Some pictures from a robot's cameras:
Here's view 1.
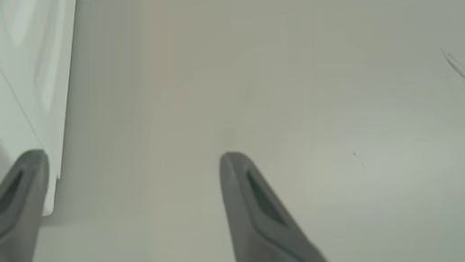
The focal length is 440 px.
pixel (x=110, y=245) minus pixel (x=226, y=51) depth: -170 mm
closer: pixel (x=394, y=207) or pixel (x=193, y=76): Pixel (x=394, y=207)
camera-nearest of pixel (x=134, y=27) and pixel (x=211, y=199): Pixel (x=211, y=199)
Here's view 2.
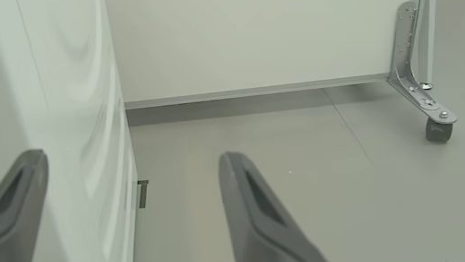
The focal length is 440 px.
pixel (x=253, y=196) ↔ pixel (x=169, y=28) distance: 834 mm
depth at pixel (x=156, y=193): 843 mm
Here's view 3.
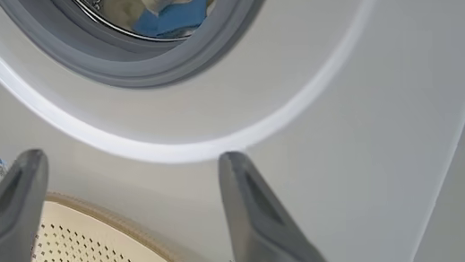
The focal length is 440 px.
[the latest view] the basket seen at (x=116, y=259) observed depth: 502 mm
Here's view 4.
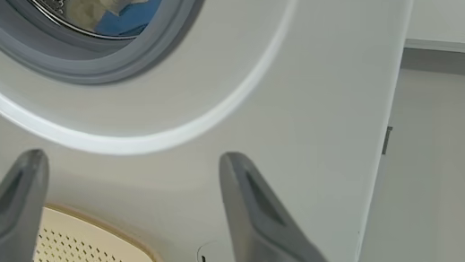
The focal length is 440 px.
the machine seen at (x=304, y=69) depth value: 353 mm
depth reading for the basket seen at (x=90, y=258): 517 mm
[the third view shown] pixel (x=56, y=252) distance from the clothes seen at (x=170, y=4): 357 mm
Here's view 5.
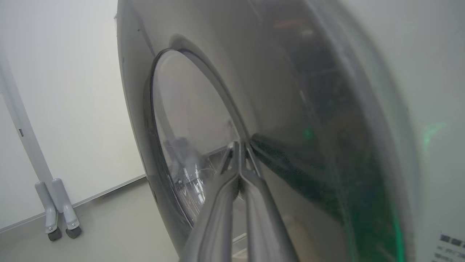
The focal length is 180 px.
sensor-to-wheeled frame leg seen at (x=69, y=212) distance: 813 mm
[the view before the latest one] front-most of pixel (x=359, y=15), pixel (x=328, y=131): Pixel (x=359, y=15)
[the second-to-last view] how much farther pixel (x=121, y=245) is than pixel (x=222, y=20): 112 mm
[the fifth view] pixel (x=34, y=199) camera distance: 805 mm
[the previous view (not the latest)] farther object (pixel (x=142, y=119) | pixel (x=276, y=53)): Pixel (x=142, y=119)
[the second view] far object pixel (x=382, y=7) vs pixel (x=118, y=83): Pixel (x=382, y=7)
